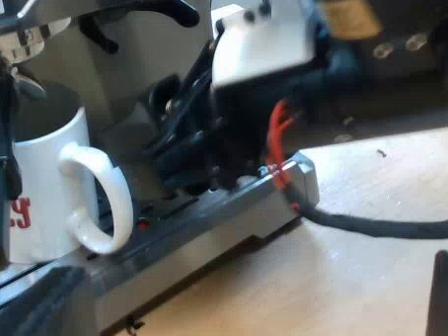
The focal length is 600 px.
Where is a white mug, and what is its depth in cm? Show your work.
Pixel: (54, 215)
Opposite edges: (71, 90), (71, 251)
Size in the image = 251 - 90 = 161 px
True size ≈ 10.6 cm
Depth = focal length * true size / size in the image = 600 * 10.6 / 161 = 39.5 cm
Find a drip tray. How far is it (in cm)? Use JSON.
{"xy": [182, 232], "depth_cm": 42.4}
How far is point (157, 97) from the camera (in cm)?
29.2
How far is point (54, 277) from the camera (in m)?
0.11
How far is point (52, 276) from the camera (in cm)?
11.0
